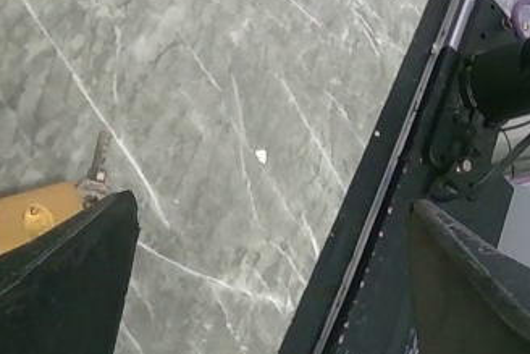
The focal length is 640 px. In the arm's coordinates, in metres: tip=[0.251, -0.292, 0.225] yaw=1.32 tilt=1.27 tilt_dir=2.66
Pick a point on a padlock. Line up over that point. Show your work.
Padlock: at (18, 217)
Spot straight below the gripper: (29, 275)
Gap right in the picture ~ -0.013 m
Gap up in the picture ~ 0.025 m
Picture right, in the arm's axes = (cos(yaw), sin(yaw)) = (cos(1.32), sin(1.32)) = (0.248, 0.969)
Picture up, in the arm's axes = (-sin(yaw), cos(yaw)) = (-0.969, 0.248)
Move = gap right * picture right + gap up * picture up = -0.013 * (0.248, 0.969) + 0.025 * (-0.969, 0.248) = (-0.027, -0.006) m
Goal = tip + move = (0.251, -0.292) + (-0.027, -0.006) = (0.224, -0.298) m
Length of the move = sqrt((-0.027)**2 + (-0.006)**2) = 0.028 m
Lined up before the move (within 0.02 m)? 0.028 >= 0.02, so no
